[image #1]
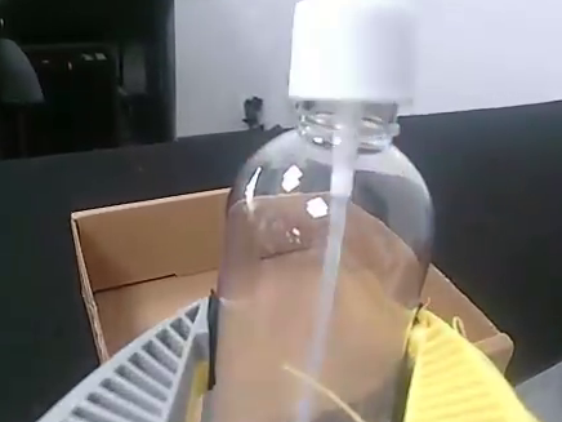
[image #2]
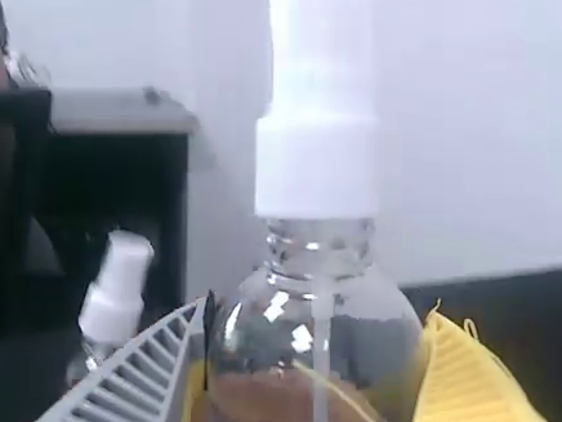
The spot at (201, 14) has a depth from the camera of 63.6 inches.
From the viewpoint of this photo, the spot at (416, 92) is 42.4 inches away.
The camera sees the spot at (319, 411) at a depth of 4.2 inches.
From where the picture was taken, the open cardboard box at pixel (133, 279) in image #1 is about 13.6 inches away.
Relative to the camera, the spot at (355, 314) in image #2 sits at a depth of 4.3 inches.
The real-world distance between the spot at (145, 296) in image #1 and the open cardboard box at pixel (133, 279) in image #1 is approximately 0.5 inches.
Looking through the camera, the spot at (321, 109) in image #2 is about 4.1 inches away.
